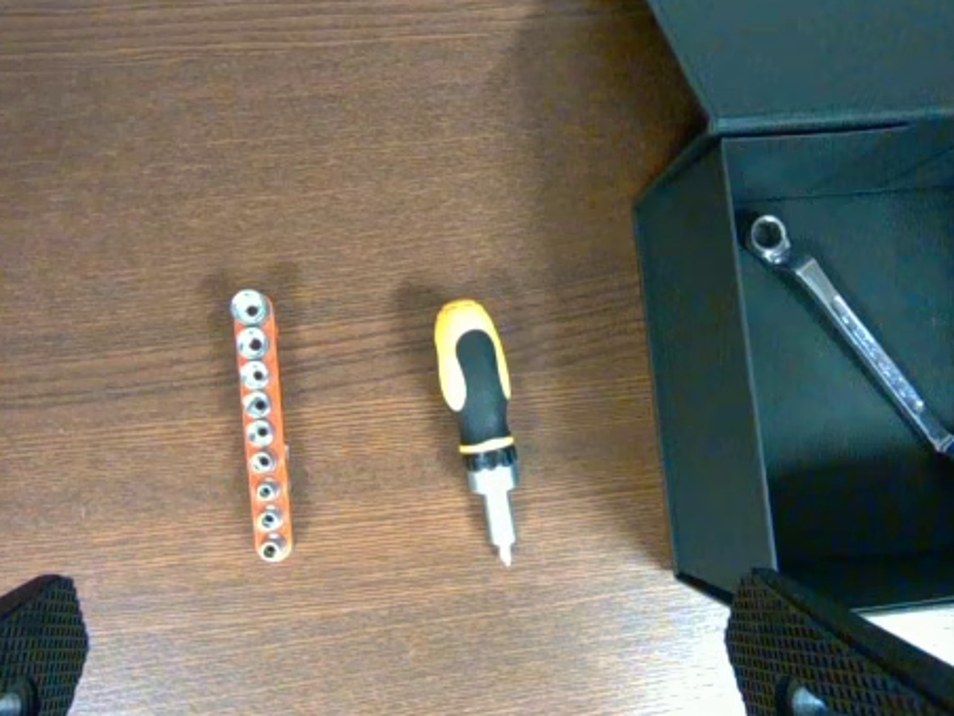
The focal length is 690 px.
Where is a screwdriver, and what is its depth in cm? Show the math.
Pixel: (473, 366)
Endpoints: (461, 299), (505, 564)
Span in the image = √((505 - 461)² + (564 - 299)²) = 269 px
Actual span ≈ 12.2 cm
Depth = focal length × actual span / span in the image = 690 × 12.2 / 269 = 31.3 cm
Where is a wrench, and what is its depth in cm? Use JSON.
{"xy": [769, 237], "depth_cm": 33.1}
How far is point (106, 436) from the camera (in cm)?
31.6
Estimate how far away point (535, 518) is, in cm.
32.0
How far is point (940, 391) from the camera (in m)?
0.331
